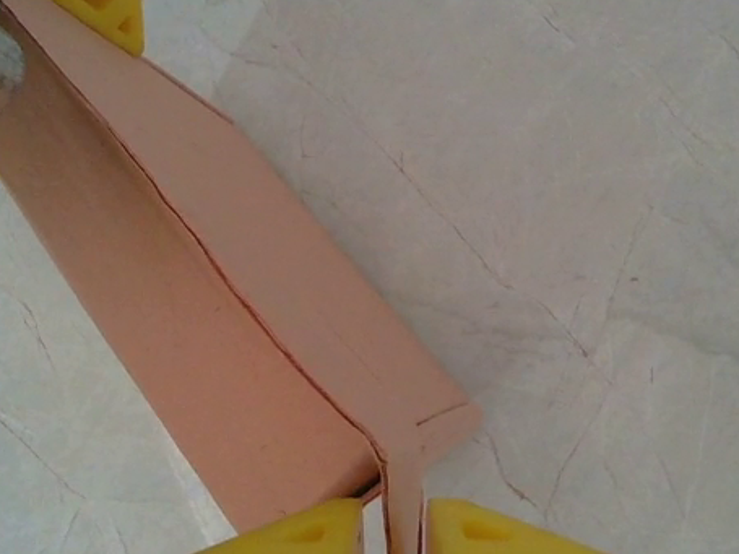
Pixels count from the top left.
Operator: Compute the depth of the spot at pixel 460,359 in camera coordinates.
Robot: 230mm
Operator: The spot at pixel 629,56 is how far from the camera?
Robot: 238mm
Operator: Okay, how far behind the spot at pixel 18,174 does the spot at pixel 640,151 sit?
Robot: 80mm
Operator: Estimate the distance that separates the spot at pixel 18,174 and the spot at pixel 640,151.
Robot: 200mm
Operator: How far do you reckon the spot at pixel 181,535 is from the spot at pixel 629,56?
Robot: 245mm
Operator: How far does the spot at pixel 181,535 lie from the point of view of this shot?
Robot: 236mm
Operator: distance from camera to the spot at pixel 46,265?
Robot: 265mm
